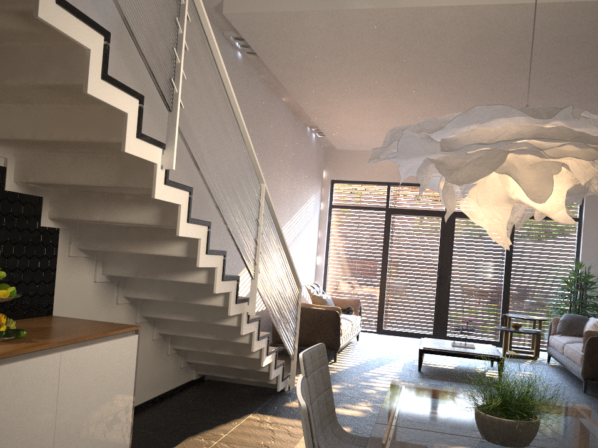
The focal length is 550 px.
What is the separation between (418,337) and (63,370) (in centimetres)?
858

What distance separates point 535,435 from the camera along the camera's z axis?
2.02 metres

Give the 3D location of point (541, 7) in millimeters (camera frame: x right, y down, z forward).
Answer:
(1867, -1668, 4359)

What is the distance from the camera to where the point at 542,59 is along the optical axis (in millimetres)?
5393

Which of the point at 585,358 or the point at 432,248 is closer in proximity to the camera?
the point at 585,358

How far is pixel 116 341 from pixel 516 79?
4.97m

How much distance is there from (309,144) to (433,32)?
4.79 m

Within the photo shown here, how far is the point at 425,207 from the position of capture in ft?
34.6

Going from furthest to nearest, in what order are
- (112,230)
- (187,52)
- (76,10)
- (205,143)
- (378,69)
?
(378,69) → (112,230) → (205,143) → (187,52) → (76,10)

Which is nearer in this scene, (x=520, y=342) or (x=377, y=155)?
(x=377, y=155)

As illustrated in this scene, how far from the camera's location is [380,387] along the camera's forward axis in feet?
19.6

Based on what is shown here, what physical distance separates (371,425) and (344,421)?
0.75ft

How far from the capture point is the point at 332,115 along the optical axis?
8.08 m

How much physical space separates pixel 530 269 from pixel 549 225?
0.87 metres

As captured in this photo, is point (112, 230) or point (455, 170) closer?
point (455, 170)

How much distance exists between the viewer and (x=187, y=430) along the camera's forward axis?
406 centimetres

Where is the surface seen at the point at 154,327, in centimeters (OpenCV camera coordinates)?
(-121, 87, 459)

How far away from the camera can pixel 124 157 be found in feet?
9.30

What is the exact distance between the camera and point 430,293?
34.1 feet

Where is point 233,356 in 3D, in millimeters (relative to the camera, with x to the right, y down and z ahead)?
(-605, 1228, 5072)

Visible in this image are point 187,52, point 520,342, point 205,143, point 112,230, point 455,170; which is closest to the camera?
point 455,170

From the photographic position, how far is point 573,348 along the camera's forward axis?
7.13m

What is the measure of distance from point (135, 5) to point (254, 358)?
315 centimetres
